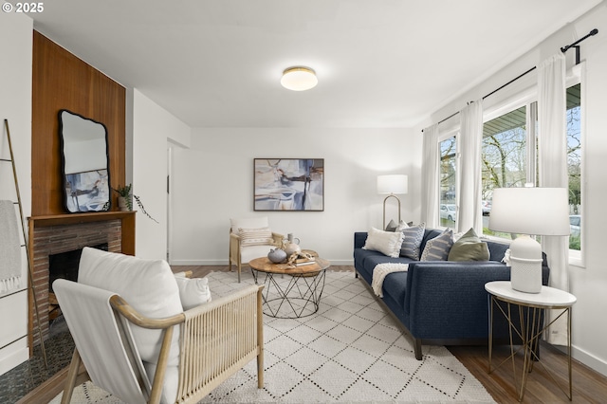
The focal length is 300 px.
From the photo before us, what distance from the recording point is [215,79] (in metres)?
3.39

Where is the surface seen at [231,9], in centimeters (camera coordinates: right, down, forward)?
(-51, -138, 215)

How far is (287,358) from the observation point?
225 cm

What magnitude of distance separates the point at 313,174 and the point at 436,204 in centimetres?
216

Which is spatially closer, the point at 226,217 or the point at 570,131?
the point at 570,131

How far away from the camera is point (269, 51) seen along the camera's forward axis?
2.76 meters

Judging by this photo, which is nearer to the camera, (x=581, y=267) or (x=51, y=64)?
(x=581, y=267)

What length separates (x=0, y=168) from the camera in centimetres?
208

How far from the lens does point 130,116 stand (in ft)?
12.1

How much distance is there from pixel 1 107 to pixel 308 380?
281 centimetres

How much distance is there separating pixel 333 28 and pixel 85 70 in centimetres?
250

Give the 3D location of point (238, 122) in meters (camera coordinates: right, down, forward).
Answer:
(-1.14, -1.39, 5.25)

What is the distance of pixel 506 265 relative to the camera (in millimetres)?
2320

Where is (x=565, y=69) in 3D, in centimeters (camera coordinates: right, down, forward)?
(206, -104, 235)

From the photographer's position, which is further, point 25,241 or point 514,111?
point 514,111

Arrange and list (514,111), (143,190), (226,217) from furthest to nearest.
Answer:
1. (226,217)
2. (143,190)
3. (514,111)

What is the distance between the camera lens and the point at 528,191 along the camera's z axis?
1.88 metres

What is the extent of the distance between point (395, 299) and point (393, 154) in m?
3.59

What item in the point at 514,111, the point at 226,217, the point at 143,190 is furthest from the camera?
the point at 226,217

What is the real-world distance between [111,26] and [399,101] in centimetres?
335

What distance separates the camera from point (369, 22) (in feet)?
7.54

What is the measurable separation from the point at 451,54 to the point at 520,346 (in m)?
2.59

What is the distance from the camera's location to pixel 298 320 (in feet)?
9.78
